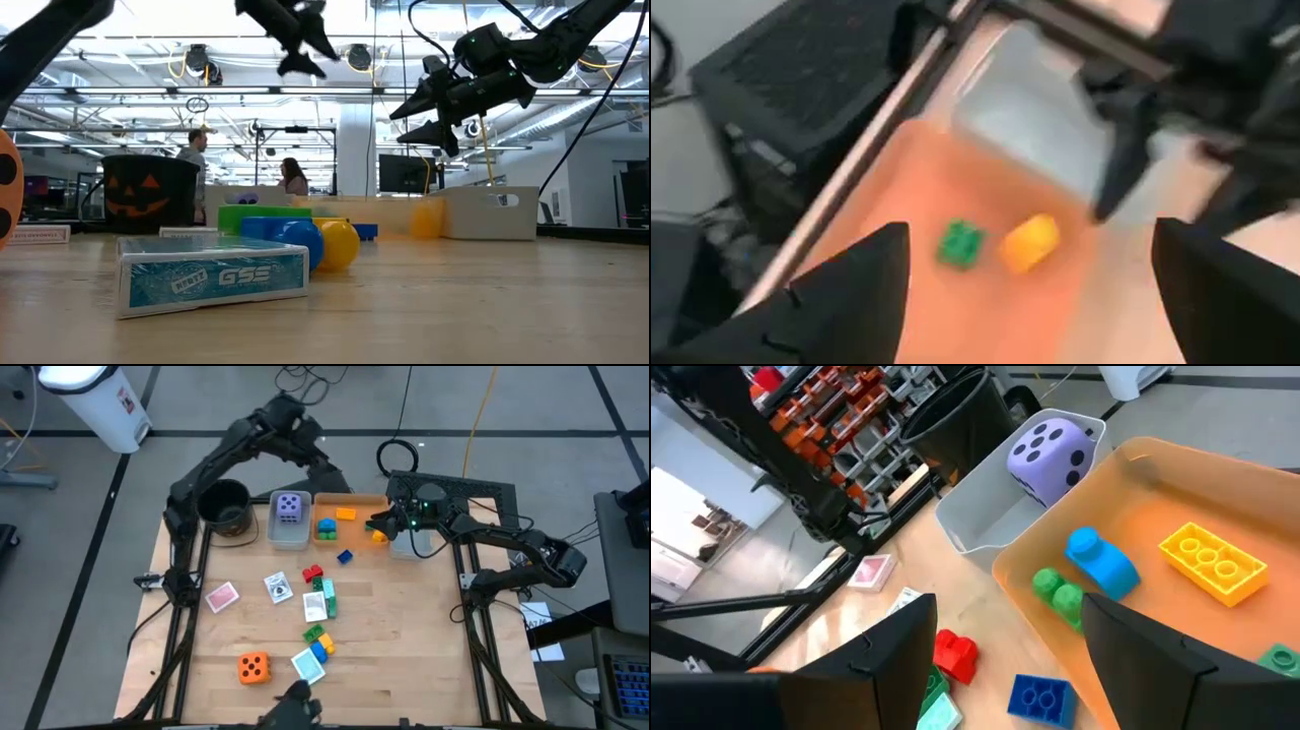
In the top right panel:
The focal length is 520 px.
end effector centering move for the green brick at (958, 242) ... 1.1 inches to the left, then 6.7 inches down
the green brick at (958, 242) forward distance from tips along the gripper's axis ... 11.3 inches
